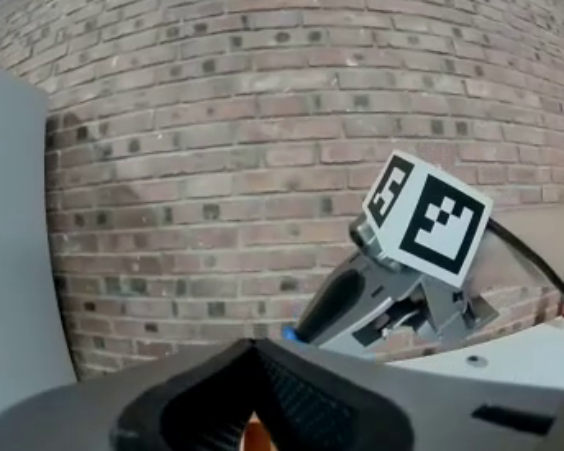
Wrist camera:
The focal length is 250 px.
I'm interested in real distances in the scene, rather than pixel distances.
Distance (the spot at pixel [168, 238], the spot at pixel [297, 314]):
35.9 centimeters.
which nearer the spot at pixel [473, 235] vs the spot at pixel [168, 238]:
The spot at pixel [473, 235].
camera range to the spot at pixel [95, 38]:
48.1 centimeters.
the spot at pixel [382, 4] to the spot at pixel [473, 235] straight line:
72.0 centimeters.
